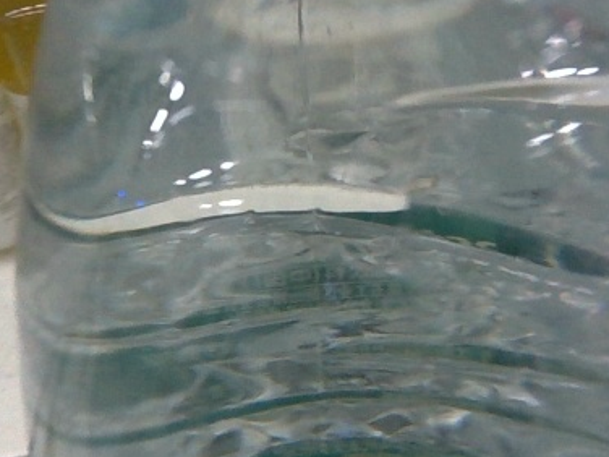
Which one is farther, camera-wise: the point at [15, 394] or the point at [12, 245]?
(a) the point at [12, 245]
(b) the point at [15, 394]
(a) the point at [12, 245]
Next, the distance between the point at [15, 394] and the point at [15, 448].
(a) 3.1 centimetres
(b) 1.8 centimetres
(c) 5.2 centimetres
(a) 3.1 centimetres
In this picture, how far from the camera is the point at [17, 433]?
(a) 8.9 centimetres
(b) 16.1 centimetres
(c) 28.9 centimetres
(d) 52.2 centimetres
(c) 28.9 centimetres
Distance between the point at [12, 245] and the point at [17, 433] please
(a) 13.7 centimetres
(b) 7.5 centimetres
(a) 13.7 centimetres
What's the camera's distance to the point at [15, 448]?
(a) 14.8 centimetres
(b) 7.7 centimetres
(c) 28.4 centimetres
(c) 28.4 centimetres
